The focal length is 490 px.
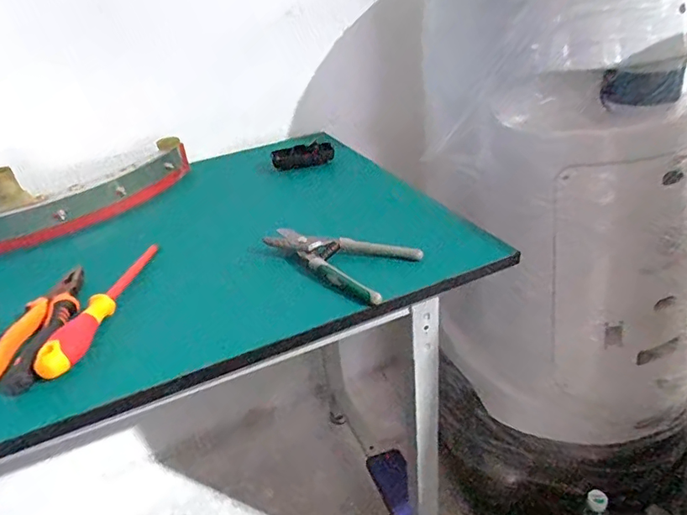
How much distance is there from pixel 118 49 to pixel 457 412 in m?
1.14

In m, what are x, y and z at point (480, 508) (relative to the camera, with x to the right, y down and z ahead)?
(0.288, 0.527, 1.031)

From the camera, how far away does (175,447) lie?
1314 millimetres

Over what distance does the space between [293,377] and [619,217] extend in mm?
869

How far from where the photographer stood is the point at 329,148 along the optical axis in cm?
86.2

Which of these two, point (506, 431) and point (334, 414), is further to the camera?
point (334, 414)

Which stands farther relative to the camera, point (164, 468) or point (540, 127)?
point (164, 468)

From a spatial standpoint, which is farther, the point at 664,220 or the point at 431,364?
the point at 664,220

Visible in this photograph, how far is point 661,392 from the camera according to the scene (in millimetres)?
884

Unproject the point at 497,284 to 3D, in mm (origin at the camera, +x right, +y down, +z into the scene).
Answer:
(277, 49, 886)

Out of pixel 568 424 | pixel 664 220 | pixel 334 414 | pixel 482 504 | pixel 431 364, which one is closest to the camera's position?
pixel 431 364

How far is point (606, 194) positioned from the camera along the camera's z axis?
71.5cm

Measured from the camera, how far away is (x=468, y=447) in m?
1.04

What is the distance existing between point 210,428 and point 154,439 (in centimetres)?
14.9

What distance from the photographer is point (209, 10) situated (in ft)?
3.59

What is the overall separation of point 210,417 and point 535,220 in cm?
99.4

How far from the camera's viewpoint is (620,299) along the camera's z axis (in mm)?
805

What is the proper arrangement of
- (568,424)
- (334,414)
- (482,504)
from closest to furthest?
(568,424)
(482,504)
(334,414)

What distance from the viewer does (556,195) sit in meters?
0.75

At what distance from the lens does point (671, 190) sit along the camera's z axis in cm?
76.0

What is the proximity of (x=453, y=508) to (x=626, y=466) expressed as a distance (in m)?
0.35

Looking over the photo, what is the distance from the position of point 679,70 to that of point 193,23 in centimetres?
95.8

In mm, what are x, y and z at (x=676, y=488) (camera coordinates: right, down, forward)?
(620, 431, 915)
